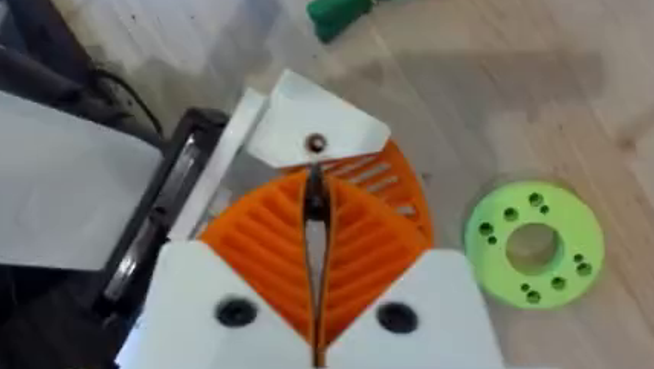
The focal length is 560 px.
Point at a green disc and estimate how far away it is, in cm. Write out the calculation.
Location: (526, 202)
Endpoints: (465, 244), (602, 244)
Size in pixels = 602 - 465 = 137 px
Real size ~ 9.0 cm
Depth = focal length * real size / size in pixels = 560 * 9.0 / 137 = 36.8 cm
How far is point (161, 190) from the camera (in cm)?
23.0
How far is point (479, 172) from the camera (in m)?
0.399
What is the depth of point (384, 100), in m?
0.403
